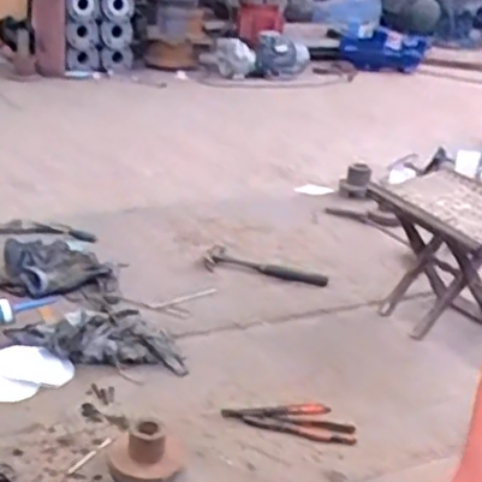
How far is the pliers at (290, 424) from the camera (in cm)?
141.9
